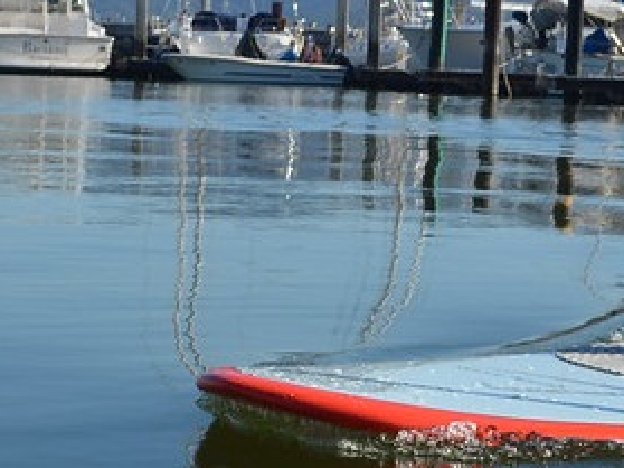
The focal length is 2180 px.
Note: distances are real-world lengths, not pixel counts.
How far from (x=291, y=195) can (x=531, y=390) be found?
23.8ft

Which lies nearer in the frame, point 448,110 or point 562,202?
point 562,202

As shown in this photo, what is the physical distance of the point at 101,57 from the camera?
51510mm

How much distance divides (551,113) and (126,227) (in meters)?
22.3

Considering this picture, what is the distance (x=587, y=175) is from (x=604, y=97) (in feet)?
72.5

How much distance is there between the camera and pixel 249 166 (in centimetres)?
1457

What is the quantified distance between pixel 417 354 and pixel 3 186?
21.6 ft

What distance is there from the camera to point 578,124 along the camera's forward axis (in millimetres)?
26844

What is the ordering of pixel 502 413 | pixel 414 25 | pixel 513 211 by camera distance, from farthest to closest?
pixel 414 25 → pixel 513 211 → pixel 502 413

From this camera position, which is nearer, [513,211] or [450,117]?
[513,211]

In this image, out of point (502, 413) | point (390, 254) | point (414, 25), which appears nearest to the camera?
point (502, 413)

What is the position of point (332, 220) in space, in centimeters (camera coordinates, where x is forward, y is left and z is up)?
(994, -9, 6)

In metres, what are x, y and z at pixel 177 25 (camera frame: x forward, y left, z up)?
(57.27, 3.52, 5.45)

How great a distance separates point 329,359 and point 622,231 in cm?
467

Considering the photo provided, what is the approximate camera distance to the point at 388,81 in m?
45.8

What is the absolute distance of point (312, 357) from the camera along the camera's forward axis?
212 inches

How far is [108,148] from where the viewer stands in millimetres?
16676

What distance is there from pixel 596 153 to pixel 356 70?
2948 cm

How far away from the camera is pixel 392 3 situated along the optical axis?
5507cm

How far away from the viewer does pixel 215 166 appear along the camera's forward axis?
1448 centimetres

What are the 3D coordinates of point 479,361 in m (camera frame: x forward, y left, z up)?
(4.68, -0.36, -0.27)

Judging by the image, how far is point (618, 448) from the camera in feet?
13.6
